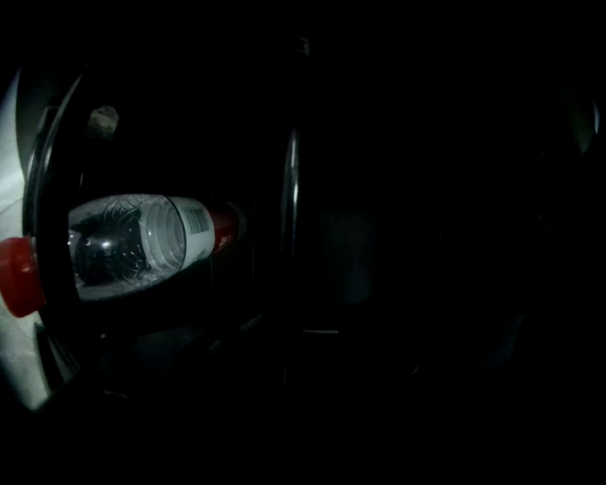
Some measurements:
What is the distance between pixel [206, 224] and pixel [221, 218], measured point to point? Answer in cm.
Just about 2.8 centimeters.
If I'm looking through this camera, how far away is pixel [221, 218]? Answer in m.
About 0.142 meters from the camera.
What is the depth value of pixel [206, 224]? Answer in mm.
The camera is 116 millimeters from pixel [206, 224].
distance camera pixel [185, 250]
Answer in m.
Somewhere near 0.088 meters.
